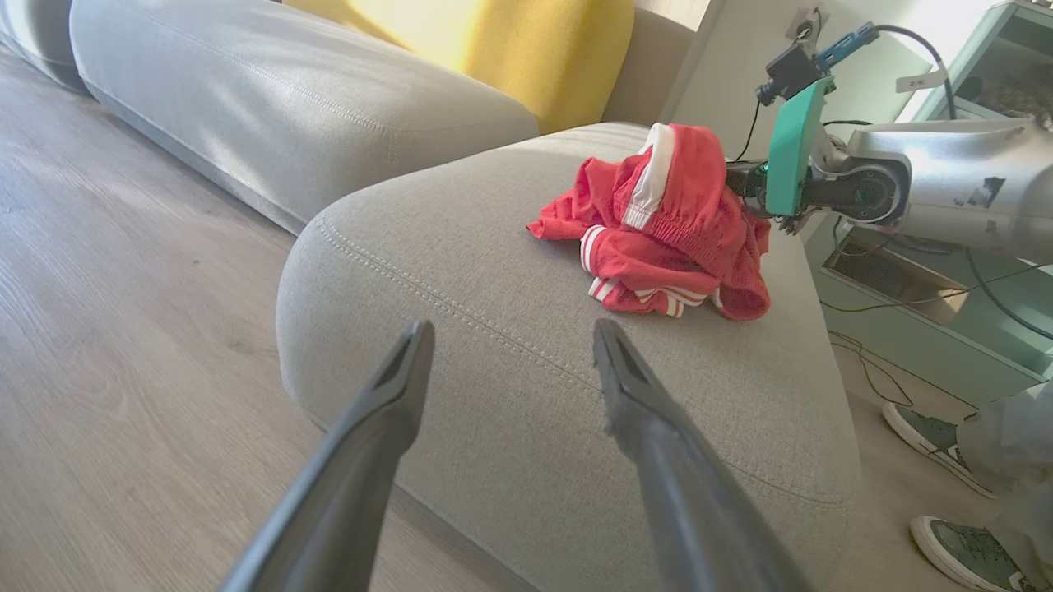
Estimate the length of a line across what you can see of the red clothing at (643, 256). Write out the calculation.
Actual size ≈ 13.6 cm
Edges: (589, 290), (739, 197)
Size in the image = √((739 − 589)² + (290 − 197)²) = 176 px
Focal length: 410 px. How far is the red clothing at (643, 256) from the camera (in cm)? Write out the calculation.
Depth = focal length × actual size / size in the image = 410 × 13.6 / 176 = 31.7 cm
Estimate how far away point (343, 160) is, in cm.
64.0
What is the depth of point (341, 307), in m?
0.350
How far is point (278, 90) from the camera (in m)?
0.662
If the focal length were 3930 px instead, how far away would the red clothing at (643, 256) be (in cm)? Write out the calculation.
Depth = focal length × actual size / size in the image = 3930 × 13.6 / 176 = 303.7 cm
